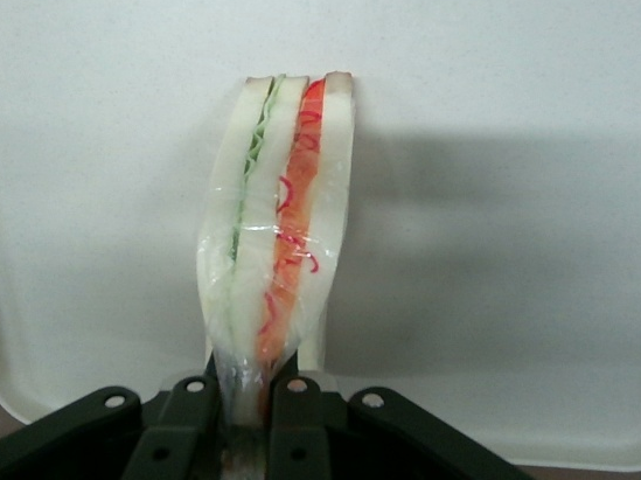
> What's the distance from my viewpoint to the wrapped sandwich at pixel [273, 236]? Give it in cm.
13.9 cm
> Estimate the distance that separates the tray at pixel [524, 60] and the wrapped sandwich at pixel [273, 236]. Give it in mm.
134 mm
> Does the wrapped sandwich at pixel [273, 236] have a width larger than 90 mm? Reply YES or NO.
NO
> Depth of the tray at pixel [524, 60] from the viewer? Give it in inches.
7.4 in
